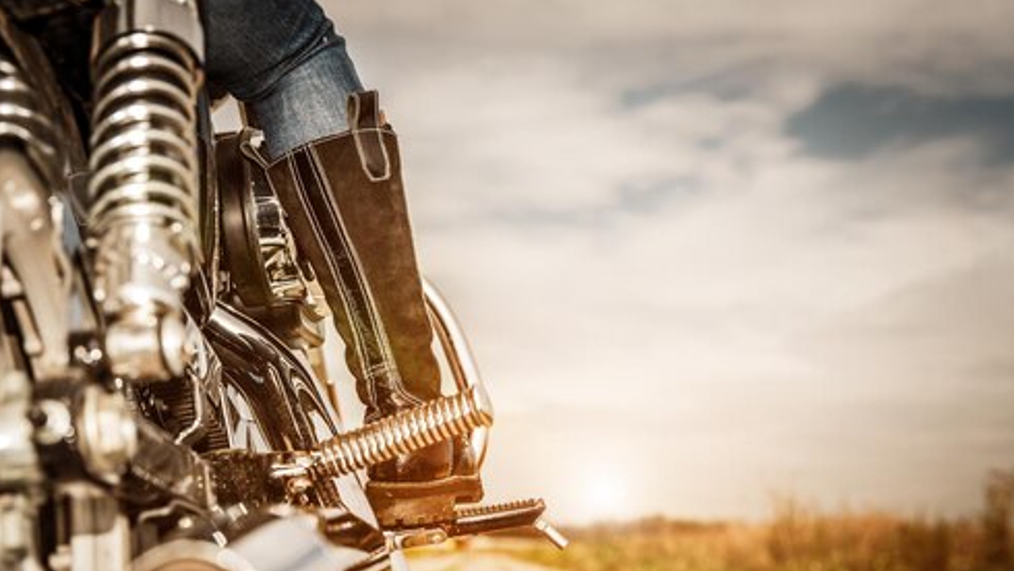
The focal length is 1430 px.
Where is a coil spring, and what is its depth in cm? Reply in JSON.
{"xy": [145, 143], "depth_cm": 98.6}
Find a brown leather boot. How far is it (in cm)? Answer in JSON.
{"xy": [377, 298], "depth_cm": 150.0}
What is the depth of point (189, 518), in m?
1.058
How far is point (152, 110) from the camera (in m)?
0.996
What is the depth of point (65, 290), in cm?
97.5
